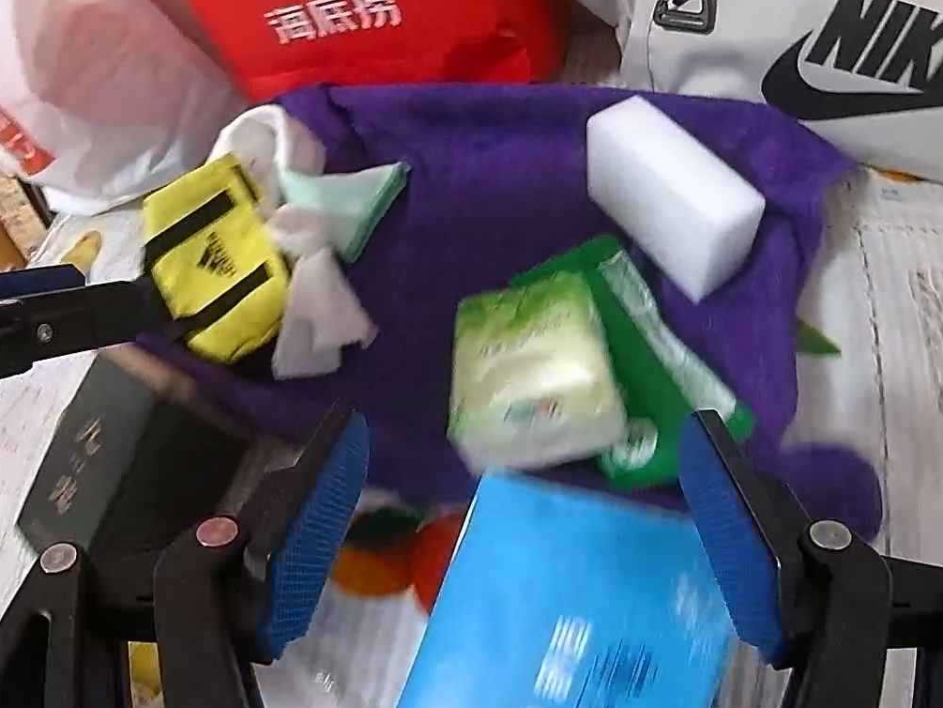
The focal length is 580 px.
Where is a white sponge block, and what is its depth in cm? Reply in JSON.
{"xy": [654, 179], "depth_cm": 22.5}
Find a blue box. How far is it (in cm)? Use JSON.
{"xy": [555, 700], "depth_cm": 12.2}
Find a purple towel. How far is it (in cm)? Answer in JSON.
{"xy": [493, 201], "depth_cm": 30.5}
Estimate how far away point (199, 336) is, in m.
0.264
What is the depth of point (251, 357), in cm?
26.5
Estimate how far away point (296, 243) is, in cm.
27.1
